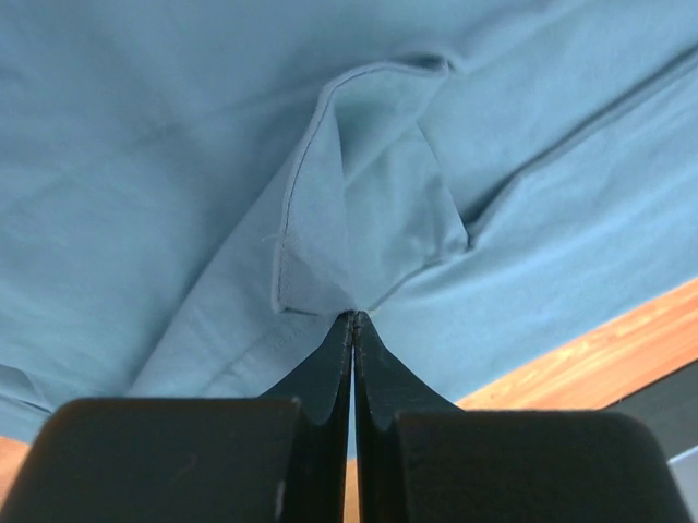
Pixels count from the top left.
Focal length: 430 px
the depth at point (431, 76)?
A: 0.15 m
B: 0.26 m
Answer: A
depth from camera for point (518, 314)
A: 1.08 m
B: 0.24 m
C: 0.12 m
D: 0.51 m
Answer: B
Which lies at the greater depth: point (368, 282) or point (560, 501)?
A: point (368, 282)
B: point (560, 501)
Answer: A
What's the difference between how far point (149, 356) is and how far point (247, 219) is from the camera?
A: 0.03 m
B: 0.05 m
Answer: A
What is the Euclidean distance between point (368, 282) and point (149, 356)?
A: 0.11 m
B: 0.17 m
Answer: A
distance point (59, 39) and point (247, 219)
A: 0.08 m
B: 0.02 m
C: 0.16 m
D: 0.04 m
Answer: A
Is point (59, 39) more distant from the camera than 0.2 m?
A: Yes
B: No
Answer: B
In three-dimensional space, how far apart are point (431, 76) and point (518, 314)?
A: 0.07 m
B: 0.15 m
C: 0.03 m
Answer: B
